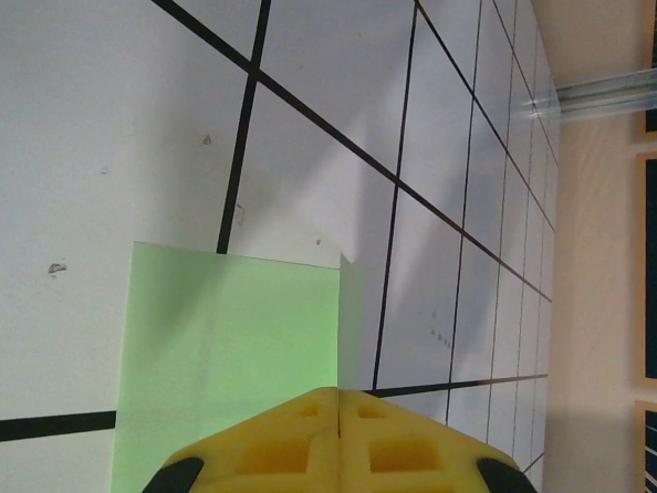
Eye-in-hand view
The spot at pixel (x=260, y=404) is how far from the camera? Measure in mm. 136
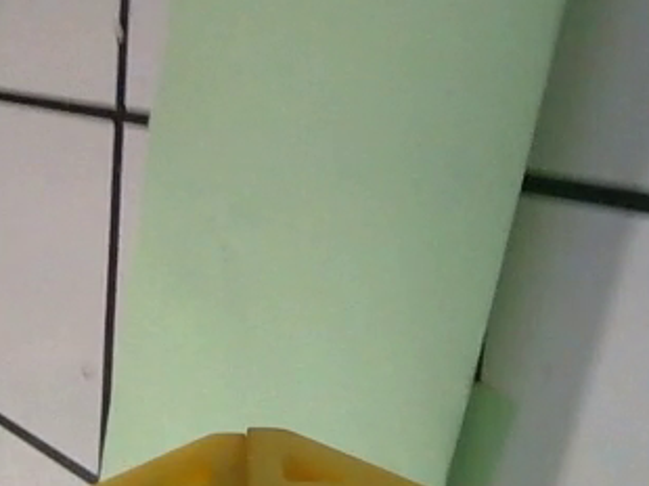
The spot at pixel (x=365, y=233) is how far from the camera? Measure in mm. 162
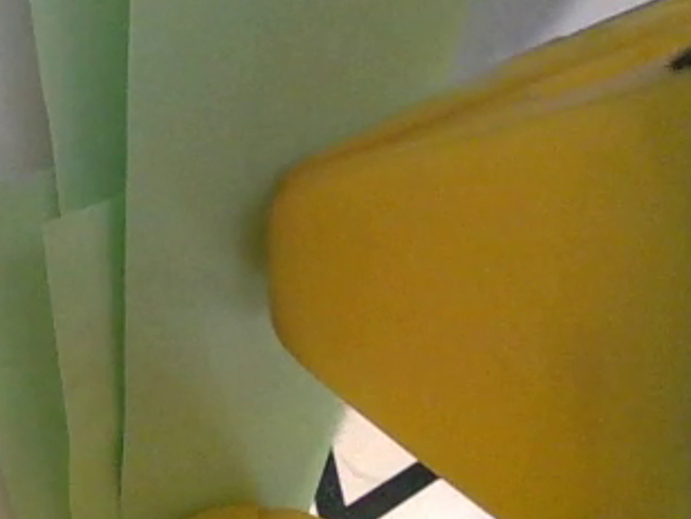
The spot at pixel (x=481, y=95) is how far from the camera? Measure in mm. 74
